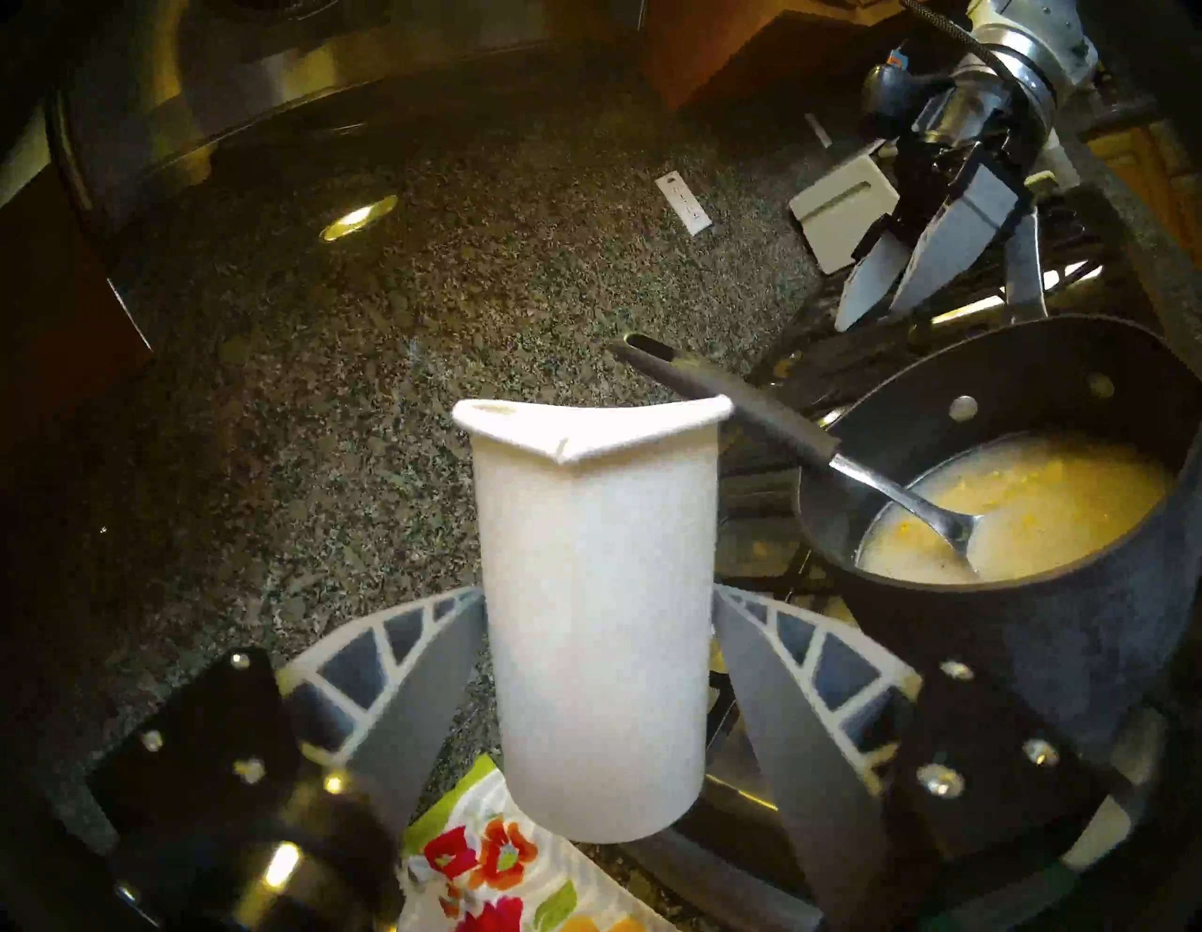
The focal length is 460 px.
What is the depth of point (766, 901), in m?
0.156
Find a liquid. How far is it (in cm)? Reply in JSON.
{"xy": [1047, 511], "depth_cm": 15.5}
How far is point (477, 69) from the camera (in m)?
0.522
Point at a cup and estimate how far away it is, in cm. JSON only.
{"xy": [595, 618], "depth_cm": 8.9}
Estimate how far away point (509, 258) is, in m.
0.553
